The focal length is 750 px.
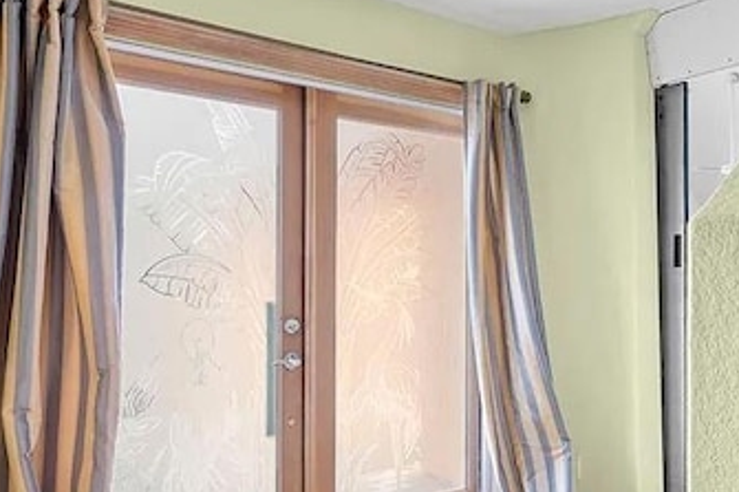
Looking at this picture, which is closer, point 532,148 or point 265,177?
point 265,177

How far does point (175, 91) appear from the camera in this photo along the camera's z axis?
2.87 meters

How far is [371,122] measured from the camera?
332 cm

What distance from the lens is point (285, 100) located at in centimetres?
312

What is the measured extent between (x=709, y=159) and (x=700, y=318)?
3862 mm

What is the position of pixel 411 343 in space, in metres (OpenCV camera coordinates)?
(0.20, 0.44, 3.41)

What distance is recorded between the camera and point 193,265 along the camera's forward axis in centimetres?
289

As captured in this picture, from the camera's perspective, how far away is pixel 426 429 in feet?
11.3

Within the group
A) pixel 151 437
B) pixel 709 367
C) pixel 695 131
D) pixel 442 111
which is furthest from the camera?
pixel 695 131

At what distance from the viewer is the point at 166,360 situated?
2832 mm

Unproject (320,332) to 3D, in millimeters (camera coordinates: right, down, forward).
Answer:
(-185, 350, 3131)

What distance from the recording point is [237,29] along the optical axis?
2.87 m

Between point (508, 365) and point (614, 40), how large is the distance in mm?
1569

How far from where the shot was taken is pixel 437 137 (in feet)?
11.5

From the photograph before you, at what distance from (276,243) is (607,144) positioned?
1560 millimetres

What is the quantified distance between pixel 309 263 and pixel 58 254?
97cm

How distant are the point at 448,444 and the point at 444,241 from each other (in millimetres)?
949

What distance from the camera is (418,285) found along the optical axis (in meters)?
3.43

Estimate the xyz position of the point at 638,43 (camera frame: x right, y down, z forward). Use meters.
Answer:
(1.23, -0.94, 3.32)

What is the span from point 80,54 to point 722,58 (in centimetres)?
243

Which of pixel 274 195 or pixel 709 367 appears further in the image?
pixel 274 195

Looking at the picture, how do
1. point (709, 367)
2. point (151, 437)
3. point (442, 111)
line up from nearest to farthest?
point (709, 367)
point (151, 437)
point (442, 111)
